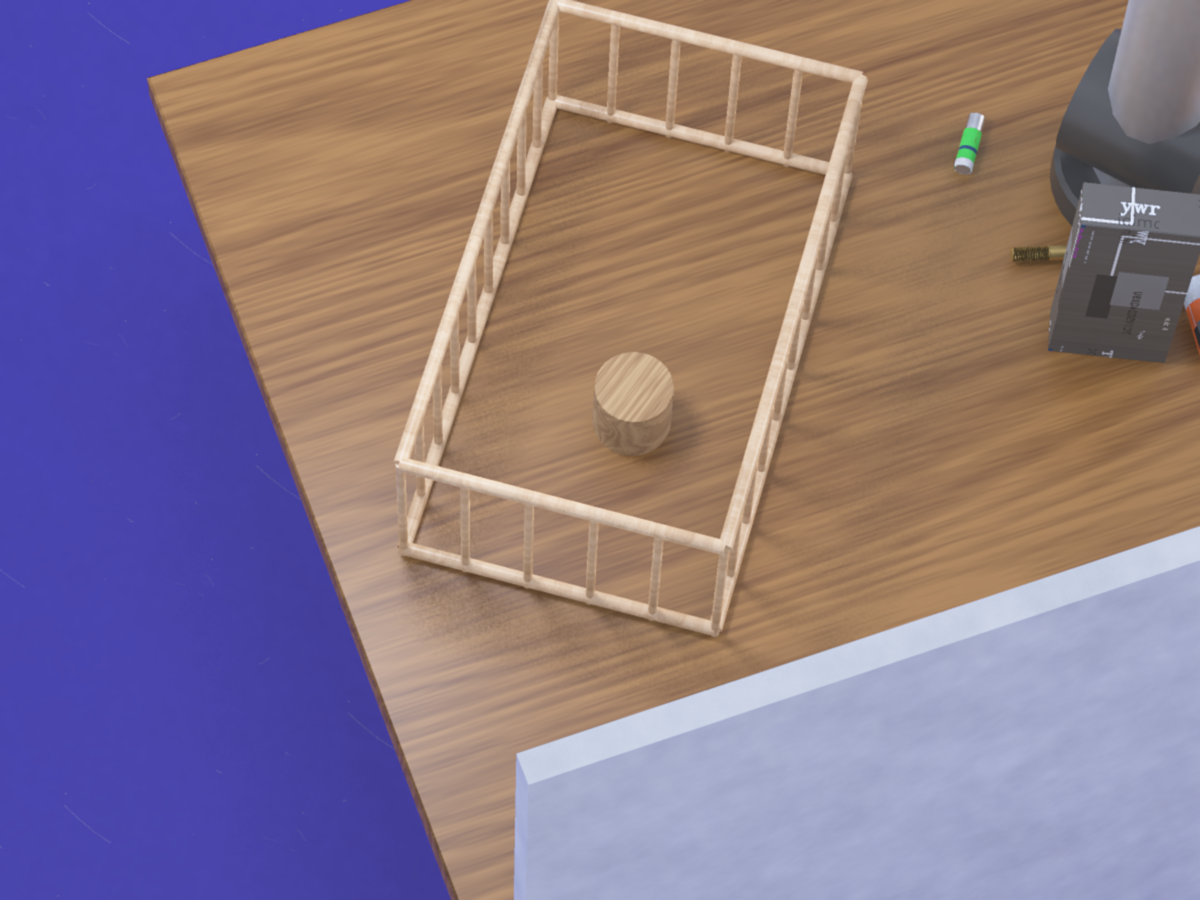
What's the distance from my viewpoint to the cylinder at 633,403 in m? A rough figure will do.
2.9 m.

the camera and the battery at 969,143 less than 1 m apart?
No.

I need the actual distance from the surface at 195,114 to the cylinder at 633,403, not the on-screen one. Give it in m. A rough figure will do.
0.4 m.

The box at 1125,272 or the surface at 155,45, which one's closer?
The box at 1125,272.

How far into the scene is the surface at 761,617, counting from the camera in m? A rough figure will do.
2.9 m.

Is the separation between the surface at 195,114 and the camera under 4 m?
Yes.

